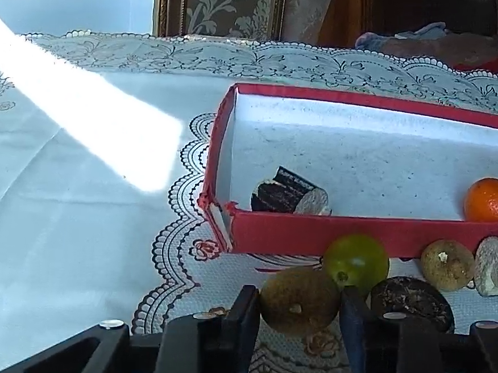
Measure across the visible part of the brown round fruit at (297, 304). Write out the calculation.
True size ~ 2.5 cm
Edges: (287, 336), (310, 266)
Size in pixels = sqrt((310 - 287)**2 + (336 - 266)**2) = 74 px
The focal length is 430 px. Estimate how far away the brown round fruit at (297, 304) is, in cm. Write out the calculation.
Depth = focal length * true size / size in pixels = 430 * 2.5 / 74 = 14.5 cm
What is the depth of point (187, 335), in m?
0.092
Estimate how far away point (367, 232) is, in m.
0.215
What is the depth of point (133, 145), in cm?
30.7
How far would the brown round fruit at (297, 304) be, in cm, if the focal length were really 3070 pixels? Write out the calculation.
Depth = focal length * true size / size in pixels = 3070 * 2.5 / 74 = 103.7 cm
